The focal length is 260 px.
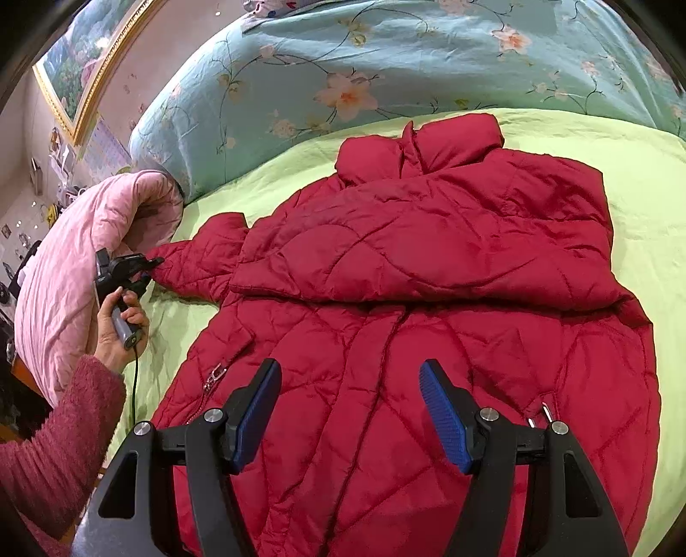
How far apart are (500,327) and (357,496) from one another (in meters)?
0.146

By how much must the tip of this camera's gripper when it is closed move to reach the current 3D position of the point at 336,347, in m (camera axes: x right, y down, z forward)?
(-0.011, 0.010, 0.094)

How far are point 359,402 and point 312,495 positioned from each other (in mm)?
79

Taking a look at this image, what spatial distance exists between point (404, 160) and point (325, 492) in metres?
0.388

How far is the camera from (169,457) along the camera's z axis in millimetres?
57

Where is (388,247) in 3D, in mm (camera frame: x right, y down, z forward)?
(35, -39, 220)

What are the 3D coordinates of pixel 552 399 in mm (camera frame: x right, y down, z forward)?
(129, 67, 119)

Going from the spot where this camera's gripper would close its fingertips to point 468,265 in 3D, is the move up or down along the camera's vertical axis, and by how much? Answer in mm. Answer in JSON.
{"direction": "up", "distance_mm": 56}

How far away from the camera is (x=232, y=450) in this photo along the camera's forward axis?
6.1cm

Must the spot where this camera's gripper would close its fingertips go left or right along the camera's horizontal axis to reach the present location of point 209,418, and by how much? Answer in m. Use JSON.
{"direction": "left", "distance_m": 0.045}

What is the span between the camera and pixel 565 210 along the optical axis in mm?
171

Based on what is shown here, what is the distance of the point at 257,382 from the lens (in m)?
0.094

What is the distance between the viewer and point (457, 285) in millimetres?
176

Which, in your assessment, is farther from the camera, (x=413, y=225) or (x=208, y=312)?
(x=208, y=312)

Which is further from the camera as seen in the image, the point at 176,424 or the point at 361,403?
the point at 176,424

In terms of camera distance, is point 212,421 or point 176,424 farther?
point 176,424

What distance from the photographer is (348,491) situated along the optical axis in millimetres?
136

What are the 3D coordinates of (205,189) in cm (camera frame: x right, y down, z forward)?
(-39.3, -28.8, 61.5)

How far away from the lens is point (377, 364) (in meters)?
0.187

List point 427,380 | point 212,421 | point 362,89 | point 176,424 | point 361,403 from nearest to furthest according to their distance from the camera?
point 212,421 < point 427,380 < point 361,403 < point 176,424 < point 362,89

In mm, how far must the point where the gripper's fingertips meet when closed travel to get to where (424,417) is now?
67

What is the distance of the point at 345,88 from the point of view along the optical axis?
1.184 feet

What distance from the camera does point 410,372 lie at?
17.4 centimetres

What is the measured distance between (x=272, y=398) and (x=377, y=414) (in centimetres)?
9.2

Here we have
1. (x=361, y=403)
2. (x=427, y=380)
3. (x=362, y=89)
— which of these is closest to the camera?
(x=427, y=380)

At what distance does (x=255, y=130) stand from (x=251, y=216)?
19.6 centimetres

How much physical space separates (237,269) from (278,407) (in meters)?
0.187
